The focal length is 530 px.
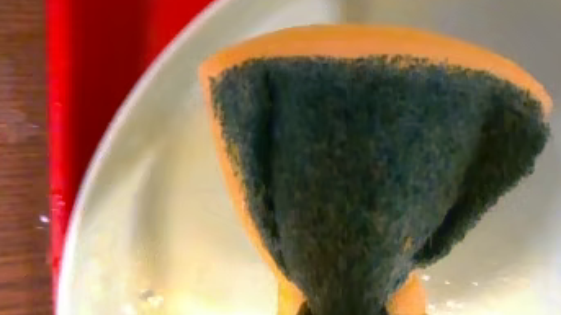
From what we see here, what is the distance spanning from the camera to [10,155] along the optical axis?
131 millimetres

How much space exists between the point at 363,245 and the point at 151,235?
0.069 meters

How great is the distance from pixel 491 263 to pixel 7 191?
12.5 centimetres

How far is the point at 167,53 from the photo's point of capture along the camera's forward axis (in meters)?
0.116

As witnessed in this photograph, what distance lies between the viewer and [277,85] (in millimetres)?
80

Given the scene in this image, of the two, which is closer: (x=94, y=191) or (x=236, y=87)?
(x=236, y=87)

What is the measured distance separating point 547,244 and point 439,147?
0.088 meters

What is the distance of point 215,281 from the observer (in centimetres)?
13.7

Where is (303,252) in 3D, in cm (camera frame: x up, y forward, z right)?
(-1.4, 7.9, 0.4)

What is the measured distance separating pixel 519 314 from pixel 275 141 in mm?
108

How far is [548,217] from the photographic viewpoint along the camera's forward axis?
5.55 inches

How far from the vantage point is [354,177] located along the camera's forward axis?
7.6cm

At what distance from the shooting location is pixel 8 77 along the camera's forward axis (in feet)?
0.415

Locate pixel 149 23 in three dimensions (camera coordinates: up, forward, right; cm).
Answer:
(3.0, 12.4, -2.9)

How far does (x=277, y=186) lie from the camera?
81 millimetres

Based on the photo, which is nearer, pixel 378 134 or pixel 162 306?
pixel 378 134

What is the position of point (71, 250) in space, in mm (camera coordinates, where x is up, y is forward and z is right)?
(-20, 121, -44)

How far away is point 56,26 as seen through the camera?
12.2 centimetres

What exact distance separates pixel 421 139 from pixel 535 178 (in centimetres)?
7.9

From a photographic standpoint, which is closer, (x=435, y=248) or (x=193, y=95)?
(x=435, y=248)

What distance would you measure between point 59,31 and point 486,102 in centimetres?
9.3
